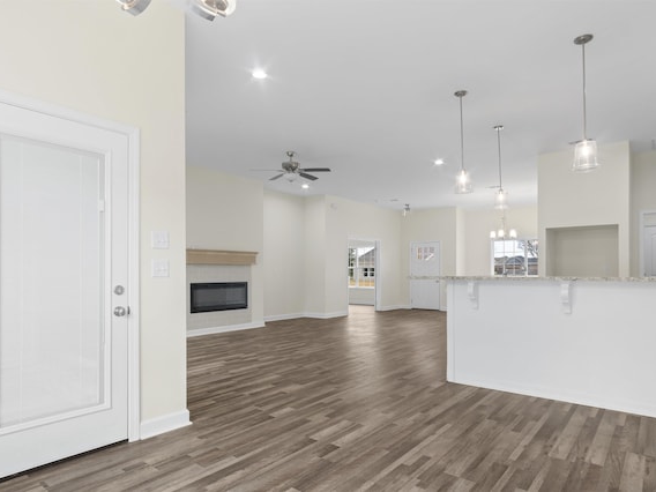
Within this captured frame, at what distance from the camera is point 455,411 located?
3361mm

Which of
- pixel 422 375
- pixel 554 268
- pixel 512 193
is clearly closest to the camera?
pixel 422 375

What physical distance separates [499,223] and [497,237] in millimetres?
874

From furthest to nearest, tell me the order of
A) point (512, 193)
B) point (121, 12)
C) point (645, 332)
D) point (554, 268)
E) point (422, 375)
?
point (512, 193)
point (554, 268)
point (422, 375)
point (645, 332)
point (121, 12)

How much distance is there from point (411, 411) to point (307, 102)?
3.16 meters

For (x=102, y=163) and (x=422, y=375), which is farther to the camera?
(x=422, y=375)

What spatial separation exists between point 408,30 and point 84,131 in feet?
7.60

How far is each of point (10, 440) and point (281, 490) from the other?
1.46 meters

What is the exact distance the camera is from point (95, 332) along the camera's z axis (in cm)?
261

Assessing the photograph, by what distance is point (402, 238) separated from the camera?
12.2 meters

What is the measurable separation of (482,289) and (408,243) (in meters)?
7.95

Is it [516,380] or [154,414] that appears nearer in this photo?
[154,414]

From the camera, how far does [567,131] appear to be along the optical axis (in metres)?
5.23

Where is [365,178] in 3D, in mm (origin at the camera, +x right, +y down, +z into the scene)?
(720, -1288, 8025)

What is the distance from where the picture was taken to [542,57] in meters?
3.45

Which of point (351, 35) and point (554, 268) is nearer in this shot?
point (351, 35)

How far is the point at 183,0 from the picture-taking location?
115 inches

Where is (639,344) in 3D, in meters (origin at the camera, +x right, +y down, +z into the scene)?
(2.52, 0.80, 3.35)

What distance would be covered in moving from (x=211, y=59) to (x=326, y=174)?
425 cm

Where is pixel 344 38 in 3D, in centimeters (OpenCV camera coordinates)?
(13, -159, 322)

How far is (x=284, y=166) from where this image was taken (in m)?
6.14

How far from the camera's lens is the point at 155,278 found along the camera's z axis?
9.42ft

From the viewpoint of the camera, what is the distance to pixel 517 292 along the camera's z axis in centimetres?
395
